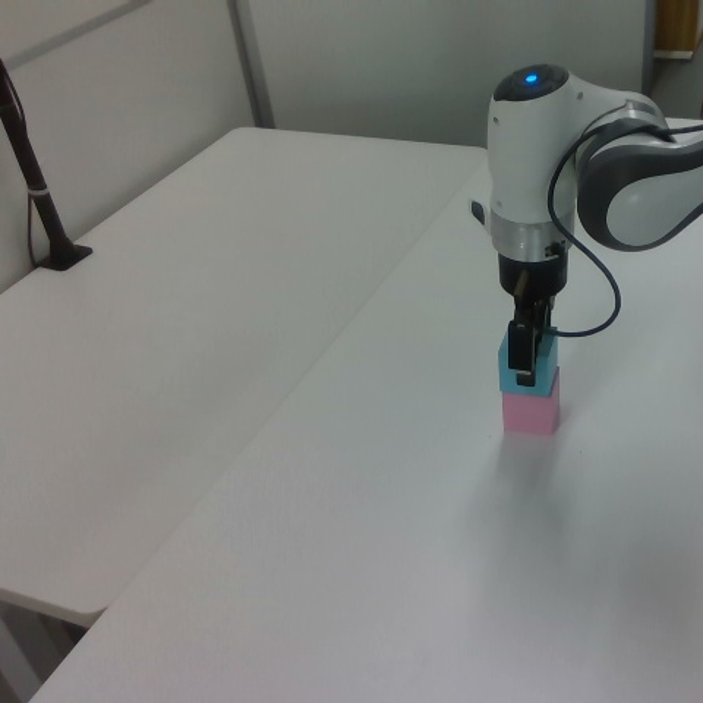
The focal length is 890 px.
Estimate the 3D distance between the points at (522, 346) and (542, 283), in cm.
7.1
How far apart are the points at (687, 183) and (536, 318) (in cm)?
25.5
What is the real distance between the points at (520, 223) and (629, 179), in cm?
14.7
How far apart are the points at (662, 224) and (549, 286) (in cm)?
18.6
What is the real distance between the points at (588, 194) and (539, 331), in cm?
22.8
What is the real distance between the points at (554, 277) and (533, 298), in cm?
3.1
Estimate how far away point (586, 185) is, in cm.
78.4
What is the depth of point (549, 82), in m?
0.811
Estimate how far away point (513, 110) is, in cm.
81.0
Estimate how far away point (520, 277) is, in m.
0.934
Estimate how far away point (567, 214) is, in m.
0.889
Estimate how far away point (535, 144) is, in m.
0.823
